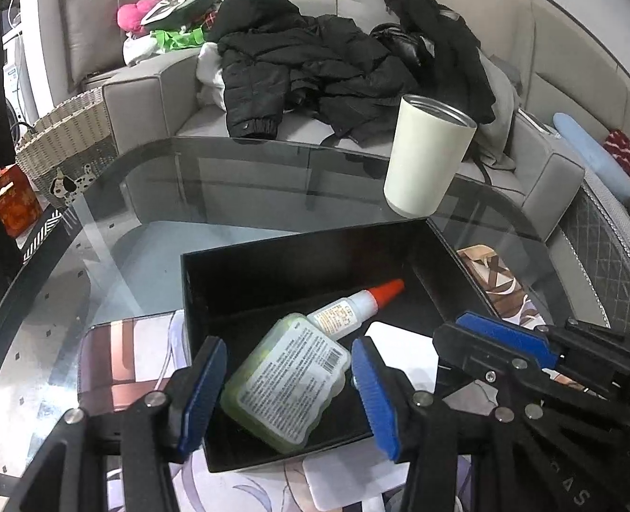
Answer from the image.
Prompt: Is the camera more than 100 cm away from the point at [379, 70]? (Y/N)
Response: N.

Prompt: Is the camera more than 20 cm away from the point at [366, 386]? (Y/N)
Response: N.

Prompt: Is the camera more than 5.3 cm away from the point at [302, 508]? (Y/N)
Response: Y.

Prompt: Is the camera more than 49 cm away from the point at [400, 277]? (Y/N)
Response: N.

